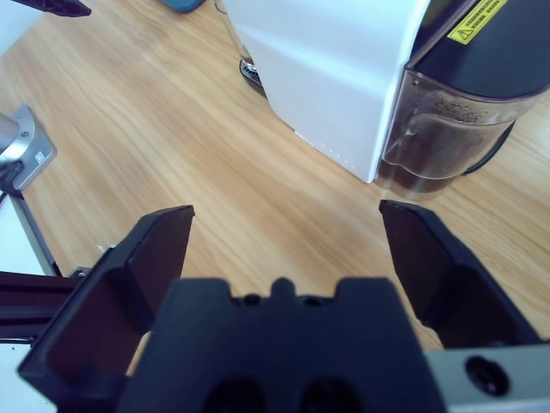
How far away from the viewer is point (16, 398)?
339 millimetres

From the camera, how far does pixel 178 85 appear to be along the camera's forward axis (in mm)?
422

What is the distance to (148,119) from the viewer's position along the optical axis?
41.6 centimetres

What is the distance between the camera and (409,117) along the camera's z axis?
179mm

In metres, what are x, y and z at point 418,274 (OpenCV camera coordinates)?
(0.049, 0.020, 0.092)

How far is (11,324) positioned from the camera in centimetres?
20.6

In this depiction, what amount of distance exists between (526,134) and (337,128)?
0.223 metres

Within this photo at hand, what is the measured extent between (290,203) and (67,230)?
13.82 inches

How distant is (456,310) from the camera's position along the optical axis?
77 millimetres

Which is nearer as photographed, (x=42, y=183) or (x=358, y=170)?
(x=358, y=170)

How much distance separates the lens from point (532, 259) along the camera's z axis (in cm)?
24.8

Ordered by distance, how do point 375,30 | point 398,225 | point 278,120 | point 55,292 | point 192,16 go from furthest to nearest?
point 192,16 → point 278,120 → point 55,292 → point 375,30 → point 398,225

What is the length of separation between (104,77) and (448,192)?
0.601 metres

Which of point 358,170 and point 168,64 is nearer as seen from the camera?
point 358,170

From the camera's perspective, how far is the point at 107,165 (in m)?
0.408

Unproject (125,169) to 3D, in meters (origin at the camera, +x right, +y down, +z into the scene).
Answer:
(-0.246, -0.077, 0.397)

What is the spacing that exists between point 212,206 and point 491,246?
0.324 metres

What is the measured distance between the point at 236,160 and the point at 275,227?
0.114m

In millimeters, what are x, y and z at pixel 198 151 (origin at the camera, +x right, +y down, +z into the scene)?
(-124, -98, 375)

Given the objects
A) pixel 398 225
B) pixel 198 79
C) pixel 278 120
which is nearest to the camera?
pixel 398 225

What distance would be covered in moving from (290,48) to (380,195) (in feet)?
0.592

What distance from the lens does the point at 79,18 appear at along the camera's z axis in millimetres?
558

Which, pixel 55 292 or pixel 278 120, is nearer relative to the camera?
pixel 55 292
